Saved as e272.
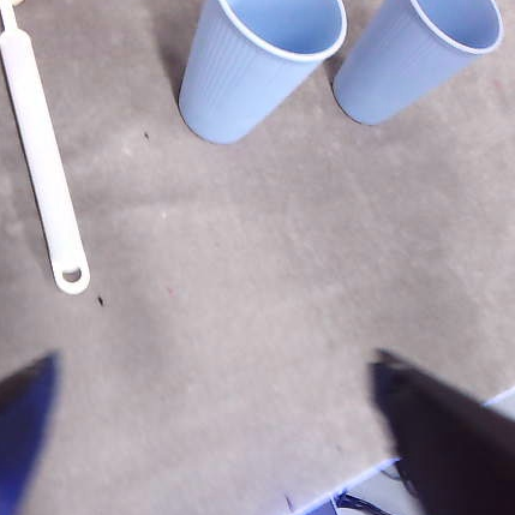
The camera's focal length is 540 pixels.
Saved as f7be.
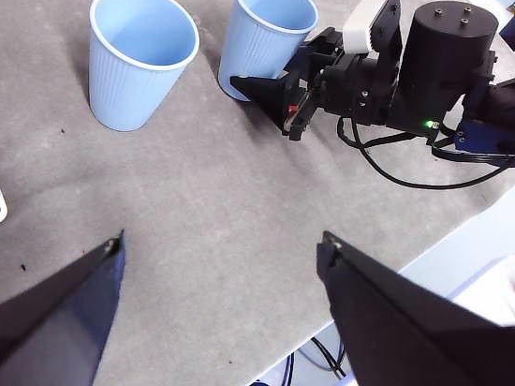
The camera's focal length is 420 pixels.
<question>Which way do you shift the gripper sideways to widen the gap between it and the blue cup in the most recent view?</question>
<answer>right</answer>
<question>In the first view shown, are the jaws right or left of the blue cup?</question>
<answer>left</answer>
